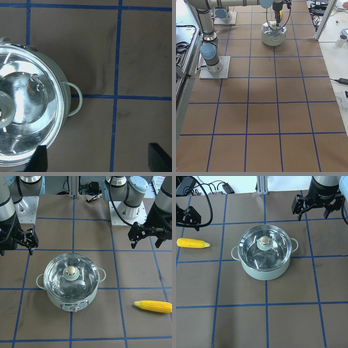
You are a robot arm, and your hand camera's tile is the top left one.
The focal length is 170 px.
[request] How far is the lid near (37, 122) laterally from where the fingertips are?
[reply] 12.0 centimetres left
